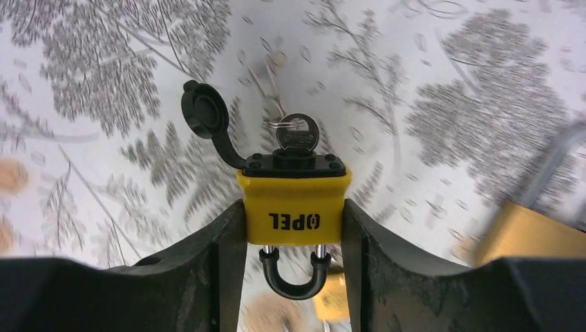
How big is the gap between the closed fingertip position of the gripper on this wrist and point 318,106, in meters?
0.056

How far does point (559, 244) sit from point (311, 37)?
0.612 feet

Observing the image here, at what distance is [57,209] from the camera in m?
0.167

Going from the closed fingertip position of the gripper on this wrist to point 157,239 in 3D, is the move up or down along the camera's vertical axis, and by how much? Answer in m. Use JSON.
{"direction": "down", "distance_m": 0.023}

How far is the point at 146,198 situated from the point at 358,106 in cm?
13.1

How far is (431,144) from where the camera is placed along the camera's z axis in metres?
0.173

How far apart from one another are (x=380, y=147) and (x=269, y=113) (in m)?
0.066

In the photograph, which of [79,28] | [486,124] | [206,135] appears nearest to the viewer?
[206,135]

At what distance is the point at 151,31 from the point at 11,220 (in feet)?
0.437

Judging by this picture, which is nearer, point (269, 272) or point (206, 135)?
point (206, 135)

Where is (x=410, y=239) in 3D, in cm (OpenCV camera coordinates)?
(7.2, 4.4, 18.7)

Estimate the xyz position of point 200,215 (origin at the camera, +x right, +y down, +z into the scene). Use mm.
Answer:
(-56, 27, 174)

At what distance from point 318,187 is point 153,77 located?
10.5 cm

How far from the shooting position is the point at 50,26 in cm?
14.6

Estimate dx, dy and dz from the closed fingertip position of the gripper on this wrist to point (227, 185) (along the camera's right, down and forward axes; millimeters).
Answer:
(-39, -9, 21)

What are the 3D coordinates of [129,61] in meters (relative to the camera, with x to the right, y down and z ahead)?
(-0.085, -0.056, 0.152)

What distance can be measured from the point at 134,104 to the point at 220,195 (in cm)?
6.7

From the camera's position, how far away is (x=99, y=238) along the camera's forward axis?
0.568 ft

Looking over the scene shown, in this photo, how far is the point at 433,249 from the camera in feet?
0.623

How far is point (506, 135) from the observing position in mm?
175

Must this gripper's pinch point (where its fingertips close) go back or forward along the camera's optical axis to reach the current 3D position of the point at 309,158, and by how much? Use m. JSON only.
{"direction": "back", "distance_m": 0.025}

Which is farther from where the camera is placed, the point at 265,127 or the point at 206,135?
the point at 265,127

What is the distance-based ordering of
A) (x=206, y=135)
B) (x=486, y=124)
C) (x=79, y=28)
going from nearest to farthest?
(x=206, y=135) → (x=79, y=28) → (x=486, y=124)

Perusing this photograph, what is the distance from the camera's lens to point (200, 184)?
17.0 centimetres

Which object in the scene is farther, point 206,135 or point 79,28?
point 79,28

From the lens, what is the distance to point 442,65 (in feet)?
0.536

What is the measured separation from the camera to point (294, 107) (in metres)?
0.163
